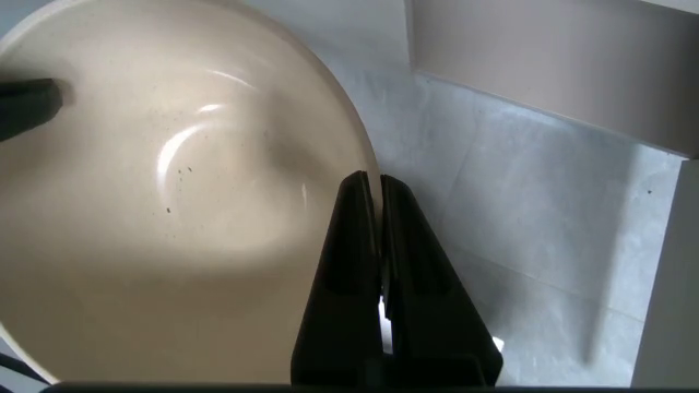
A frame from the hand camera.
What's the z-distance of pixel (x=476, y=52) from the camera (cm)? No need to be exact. 49cm
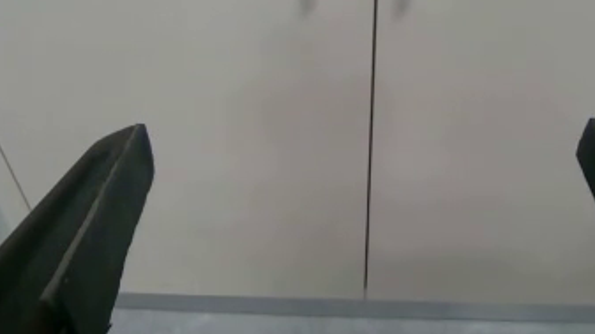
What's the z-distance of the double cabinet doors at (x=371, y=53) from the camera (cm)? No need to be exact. 53cm
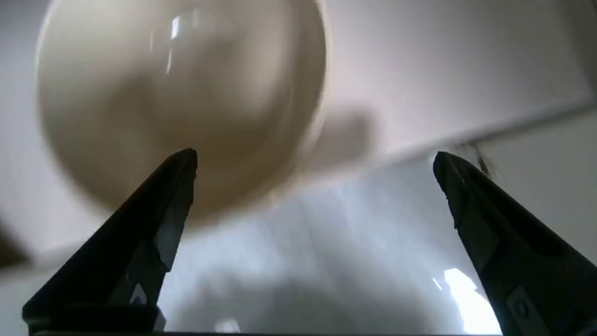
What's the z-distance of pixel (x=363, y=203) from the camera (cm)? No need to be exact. 61cm
